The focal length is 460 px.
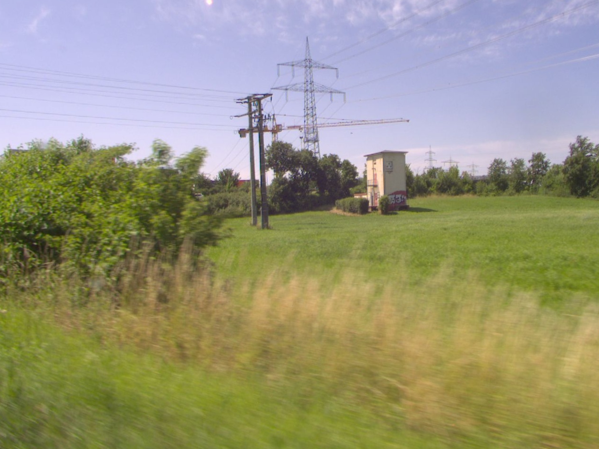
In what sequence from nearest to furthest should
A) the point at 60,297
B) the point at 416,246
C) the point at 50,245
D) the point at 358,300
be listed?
the point at 60,297, the point at 50,245, the point at 358,300, the point at 416,246

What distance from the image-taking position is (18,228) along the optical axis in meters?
9.04

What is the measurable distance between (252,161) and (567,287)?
52064 millimetres

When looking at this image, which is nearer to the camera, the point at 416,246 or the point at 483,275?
the point at 483,275

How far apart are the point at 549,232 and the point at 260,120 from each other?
30828 millimetres

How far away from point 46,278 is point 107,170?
282 centimetres

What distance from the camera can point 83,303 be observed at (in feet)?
22.8

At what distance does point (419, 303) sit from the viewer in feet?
41.7

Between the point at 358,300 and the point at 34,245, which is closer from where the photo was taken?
the point at 34,245

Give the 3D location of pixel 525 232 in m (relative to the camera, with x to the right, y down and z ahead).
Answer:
(15.76, 0.55, 31.31)

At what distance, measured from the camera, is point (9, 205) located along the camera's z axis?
902 cm

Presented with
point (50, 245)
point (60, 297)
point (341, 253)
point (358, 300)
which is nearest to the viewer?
point (60, 297)

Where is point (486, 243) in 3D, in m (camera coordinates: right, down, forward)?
(10.43, 1.03, 25.22)

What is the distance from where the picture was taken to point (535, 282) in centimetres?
1426

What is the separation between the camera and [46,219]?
9044mm

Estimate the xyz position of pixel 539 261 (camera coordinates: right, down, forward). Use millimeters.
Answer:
(9517, 1406, 17813)

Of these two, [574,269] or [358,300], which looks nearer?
[358,300]

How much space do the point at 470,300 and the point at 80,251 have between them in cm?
949

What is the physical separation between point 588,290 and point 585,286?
5.2 inches

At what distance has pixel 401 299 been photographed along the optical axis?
43.8 ft

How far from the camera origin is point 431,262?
61.6 feet

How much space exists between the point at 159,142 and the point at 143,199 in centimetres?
91

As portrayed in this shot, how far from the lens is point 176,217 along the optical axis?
7.70 m
